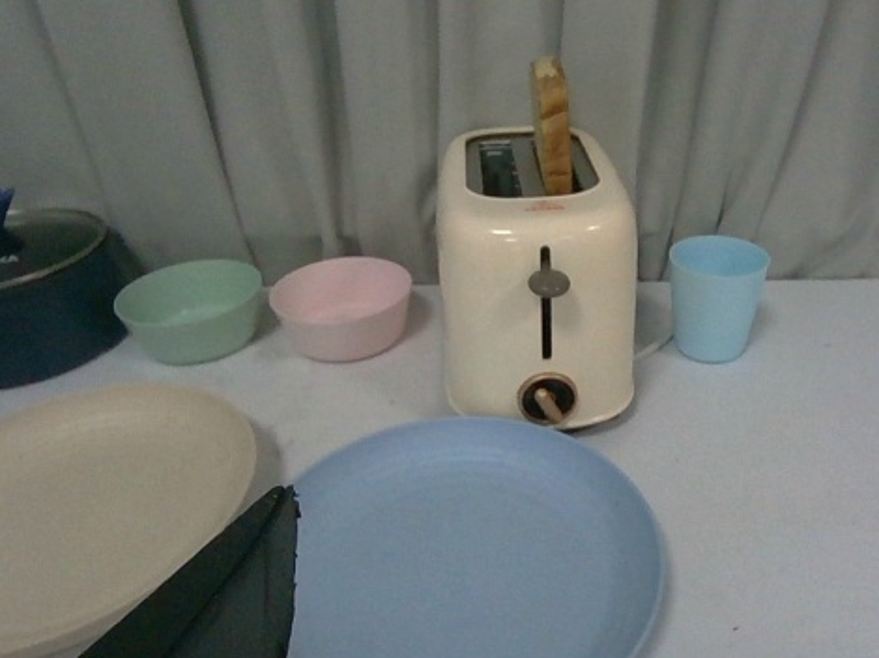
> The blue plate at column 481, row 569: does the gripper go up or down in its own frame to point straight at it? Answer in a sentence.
It's down in the gripper's frame.
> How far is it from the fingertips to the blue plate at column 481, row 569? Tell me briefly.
Roughly 33.8 cm.
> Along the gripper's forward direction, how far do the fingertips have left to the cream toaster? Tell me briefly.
32.9 cm from the fingertips.
